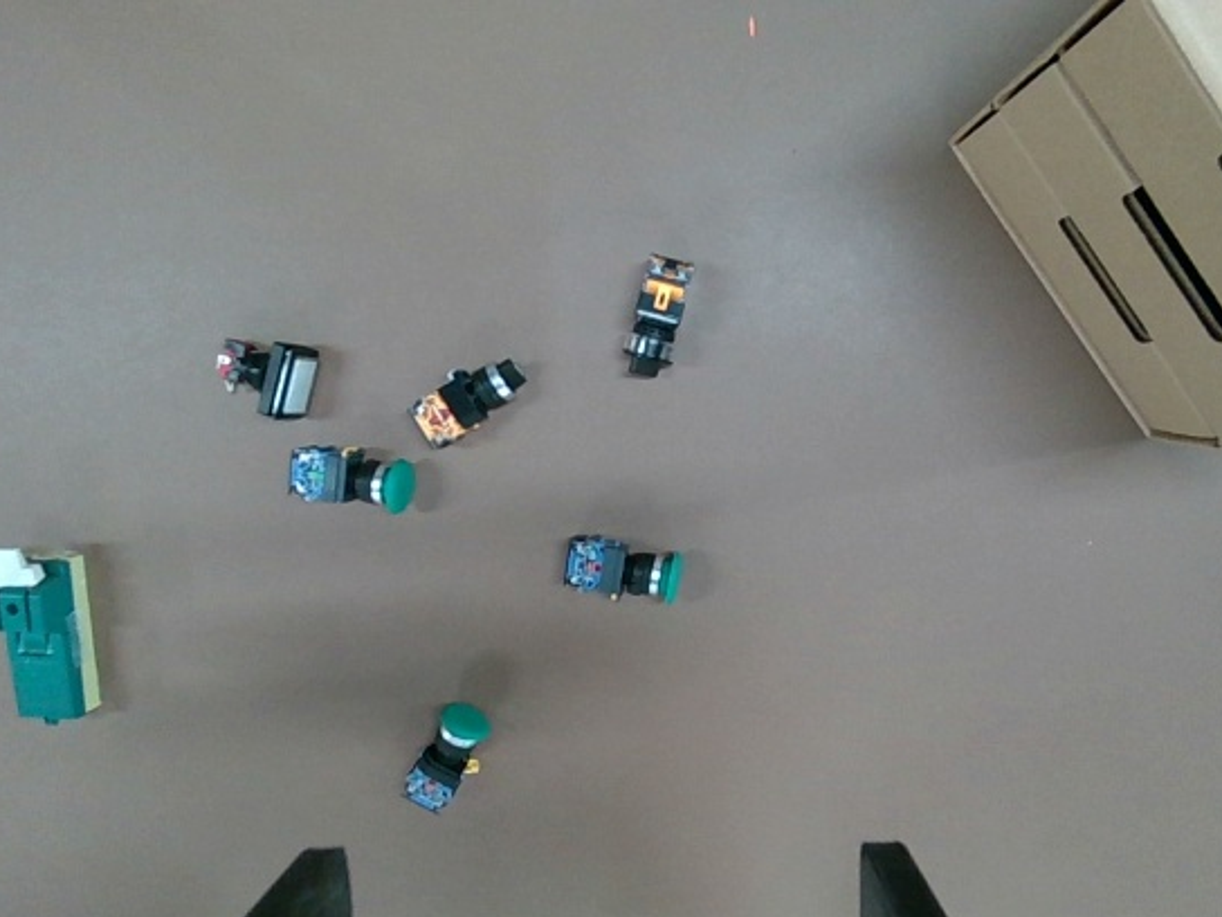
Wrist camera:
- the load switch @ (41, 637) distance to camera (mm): 614
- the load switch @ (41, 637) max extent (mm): 128
